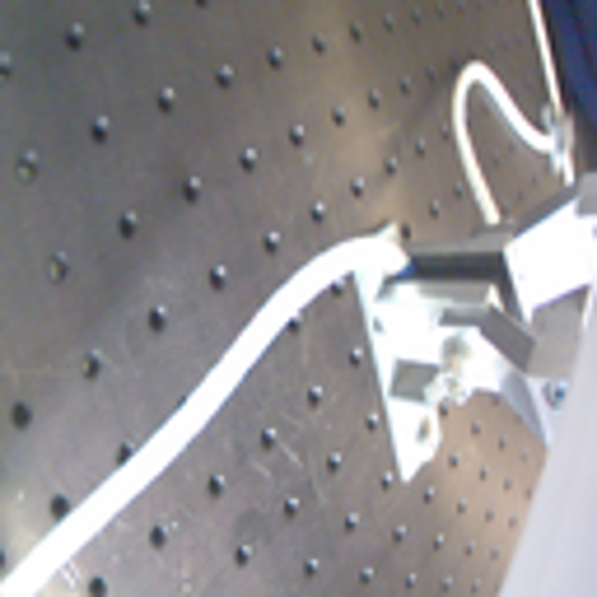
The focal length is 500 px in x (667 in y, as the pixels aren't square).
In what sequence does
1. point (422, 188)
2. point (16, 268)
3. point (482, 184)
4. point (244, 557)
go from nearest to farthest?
point (16, 268) → point (244, 557) → point (422, 188) → point (482, 184)

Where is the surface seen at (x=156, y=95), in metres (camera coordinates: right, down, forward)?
(-0.047, -0.052, 0.157)

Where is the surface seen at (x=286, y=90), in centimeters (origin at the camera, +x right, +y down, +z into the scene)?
(-0.3, -6.3, 19.0)

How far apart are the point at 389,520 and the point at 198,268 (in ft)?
0.42

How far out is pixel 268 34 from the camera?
0.18 meters

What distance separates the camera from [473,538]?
0.27 meters

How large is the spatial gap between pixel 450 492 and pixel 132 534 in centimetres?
17.2

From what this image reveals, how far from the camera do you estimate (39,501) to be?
131 mm

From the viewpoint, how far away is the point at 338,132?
0.20 metres

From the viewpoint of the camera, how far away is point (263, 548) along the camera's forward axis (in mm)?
180

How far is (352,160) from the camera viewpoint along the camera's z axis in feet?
0.69

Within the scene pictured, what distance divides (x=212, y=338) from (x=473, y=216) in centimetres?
17.0

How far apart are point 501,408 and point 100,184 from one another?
9.73 inches

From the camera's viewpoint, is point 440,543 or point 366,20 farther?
point 440,543

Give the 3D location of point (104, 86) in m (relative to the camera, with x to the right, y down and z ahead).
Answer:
(-0.061, -0.052, 0.146)

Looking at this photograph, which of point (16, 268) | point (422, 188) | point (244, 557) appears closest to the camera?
point (16, 268)

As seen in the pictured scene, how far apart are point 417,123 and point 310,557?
6.40 inches

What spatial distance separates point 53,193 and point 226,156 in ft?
0.20

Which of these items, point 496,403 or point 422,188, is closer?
point 422,188

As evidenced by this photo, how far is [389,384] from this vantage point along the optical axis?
0.22m

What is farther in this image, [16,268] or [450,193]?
[450,193]

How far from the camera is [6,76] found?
128 mm

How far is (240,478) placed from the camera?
174 millimetres
